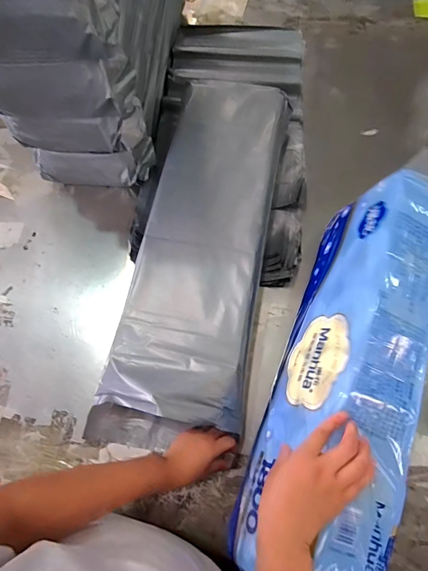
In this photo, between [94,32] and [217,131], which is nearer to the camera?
[94,32]

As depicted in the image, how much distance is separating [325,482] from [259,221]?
16.79 inches

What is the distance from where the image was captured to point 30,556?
289 mm

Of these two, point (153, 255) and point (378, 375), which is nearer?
point (378, 375)

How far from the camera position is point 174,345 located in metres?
0.576

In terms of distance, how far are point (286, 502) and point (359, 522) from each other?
104 millimetres

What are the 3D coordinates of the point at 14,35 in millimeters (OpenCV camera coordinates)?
(-284, -357, 508)

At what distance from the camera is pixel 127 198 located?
844 mm

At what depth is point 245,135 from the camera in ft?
2.258

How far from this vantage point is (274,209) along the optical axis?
2.522 feet

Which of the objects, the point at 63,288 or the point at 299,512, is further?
the point at 63,288

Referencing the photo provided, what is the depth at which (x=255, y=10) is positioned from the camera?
100.5 cm

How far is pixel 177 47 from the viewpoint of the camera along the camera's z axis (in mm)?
929

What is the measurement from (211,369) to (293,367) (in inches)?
5.19

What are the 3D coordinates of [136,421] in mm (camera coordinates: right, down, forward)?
(-138, 243, 647)

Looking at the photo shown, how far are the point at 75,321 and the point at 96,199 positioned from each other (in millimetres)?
294

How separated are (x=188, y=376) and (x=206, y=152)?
1.369 feet

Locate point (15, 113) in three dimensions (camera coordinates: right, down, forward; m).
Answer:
(-0.346, -0.301, 0.626)

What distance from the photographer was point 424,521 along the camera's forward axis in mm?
571

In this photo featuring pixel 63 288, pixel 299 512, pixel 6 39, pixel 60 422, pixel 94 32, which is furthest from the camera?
pixel 63 288

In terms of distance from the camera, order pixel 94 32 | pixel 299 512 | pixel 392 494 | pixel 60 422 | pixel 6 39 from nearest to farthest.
pixel 299 512 → pixel 392 494 → pixel 94 32 → pixel 6 39 → pixel 60 422

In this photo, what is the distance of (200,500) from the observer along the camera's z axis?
59.9cm

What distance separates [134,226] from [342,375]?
0.508 meters
